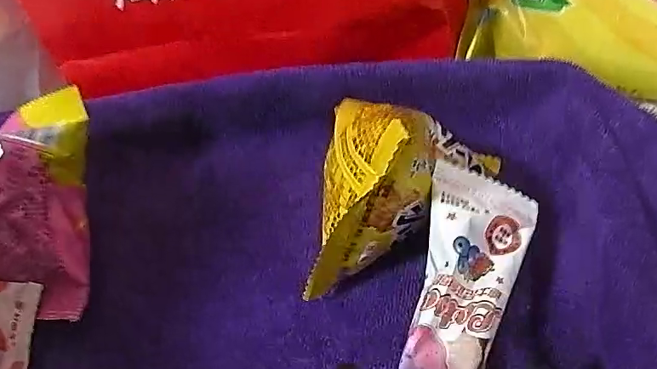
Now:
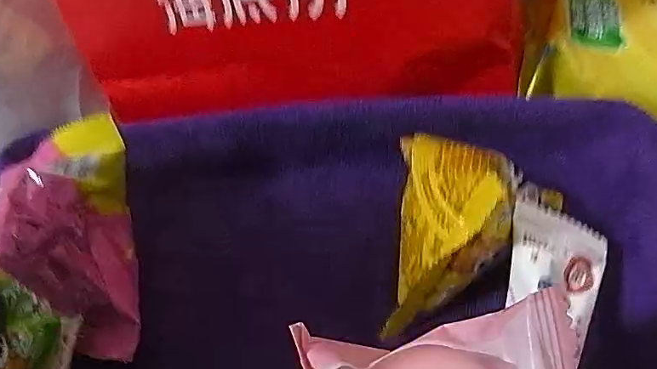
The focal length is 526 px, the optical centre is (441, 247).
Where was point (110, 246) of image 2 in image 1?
[64, 214]
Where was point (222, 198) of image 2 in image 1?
[167, 170]
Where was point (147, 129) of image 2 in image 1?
[100, 105]
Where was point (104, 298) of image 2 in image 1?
[56, 262]
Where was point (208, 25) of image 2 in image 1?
out of view
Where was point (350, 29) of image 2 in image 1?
out of view
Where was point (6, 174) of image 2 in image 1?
out of view
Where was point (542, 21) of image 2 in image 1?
out of view
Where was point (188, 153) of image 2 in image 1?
[135, 127]
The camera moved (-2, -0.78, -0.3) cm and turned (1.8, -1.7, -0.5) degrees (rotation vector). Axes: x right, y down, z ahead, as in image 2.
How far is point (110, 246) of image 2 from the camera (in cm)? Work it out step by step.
Same point in image 1: (64, 214)
Lens distortion: too large to triangulate
Depth ≈ 18.2 cm
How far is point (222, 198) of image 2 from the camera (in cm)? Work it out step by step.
Same point in image 1: (167, 170)
Lens distortion: too large to triangulate
Depth ≈ 23.2 cm
